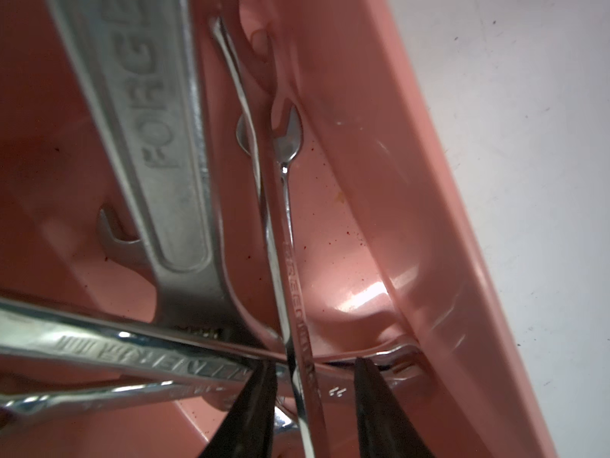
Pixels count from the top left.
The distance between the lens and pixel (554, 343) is 150 millimeters.
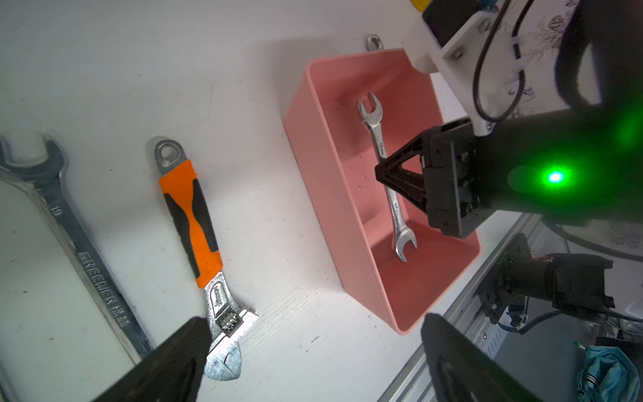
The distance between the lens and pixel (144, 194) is 187 millimeters.
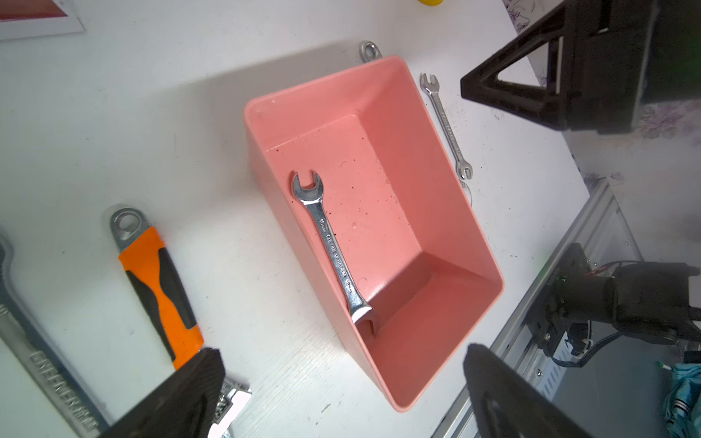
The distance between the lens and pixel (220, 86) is 236 millimeters.
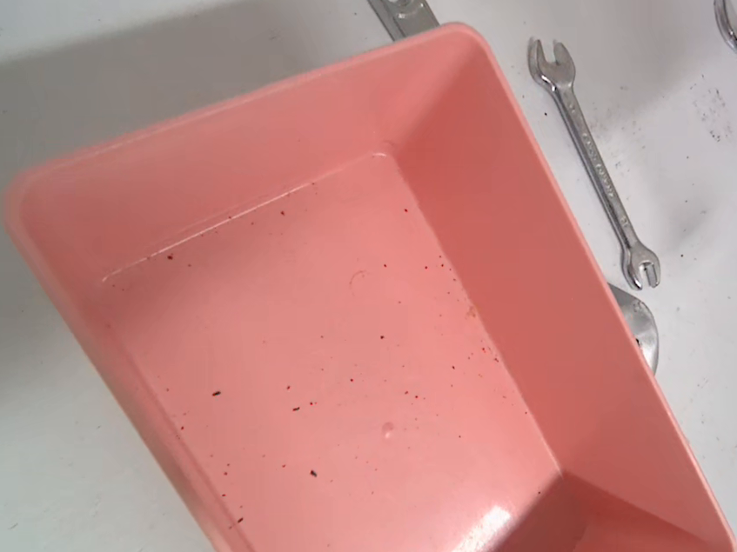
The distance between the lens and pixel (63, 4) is 261 millimeters.
